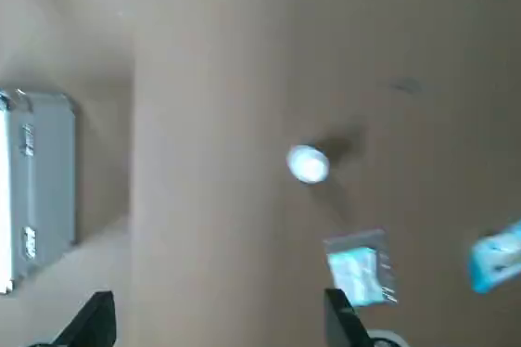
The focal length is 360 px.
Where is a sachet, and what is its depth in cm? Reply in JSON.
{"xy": [362, 273], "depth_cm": 55.9}
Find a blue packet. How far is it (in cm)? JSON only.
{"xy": [505, 253], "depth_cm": 53.7}
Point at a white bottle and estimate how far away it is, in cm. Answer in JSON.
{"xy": [308, 164], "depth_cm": 45.6}
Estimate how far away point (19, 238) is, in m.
0.441
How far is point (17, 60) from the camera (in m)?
0.549
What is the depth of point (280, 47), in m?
0.523
